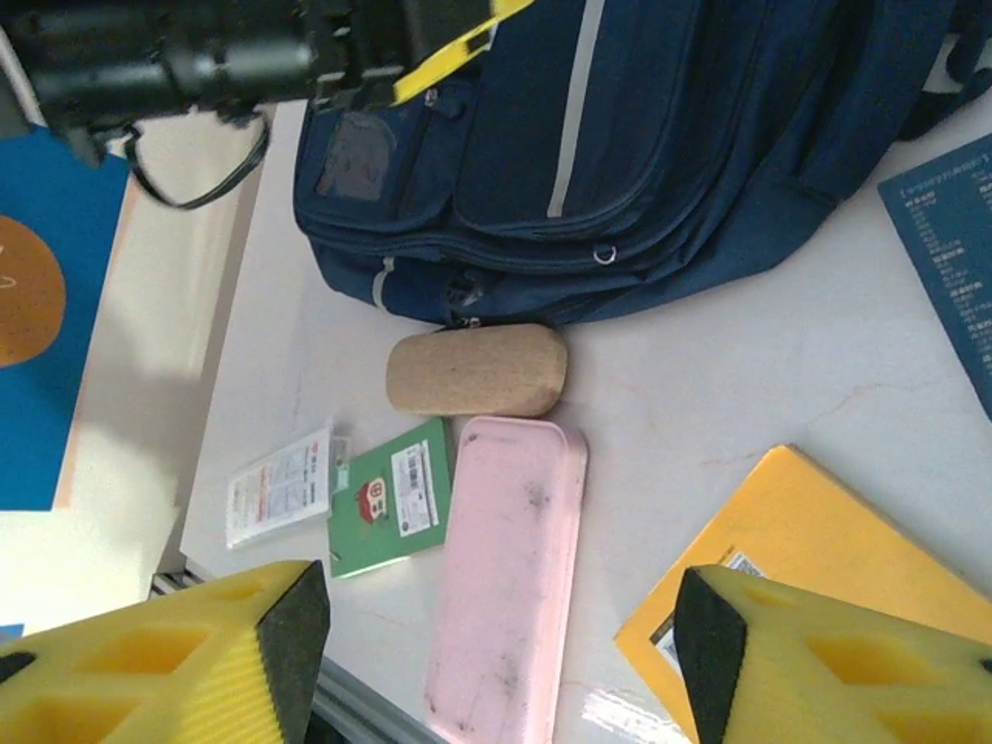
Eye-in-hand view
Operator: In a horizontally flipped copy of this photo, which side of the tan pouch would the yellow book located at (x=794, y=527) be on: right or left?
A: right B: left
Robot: B
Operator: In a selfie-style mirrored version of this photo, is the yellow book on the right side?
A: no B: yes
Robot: A
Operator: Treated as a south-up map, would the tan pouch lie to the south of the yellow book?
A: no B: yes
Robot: B
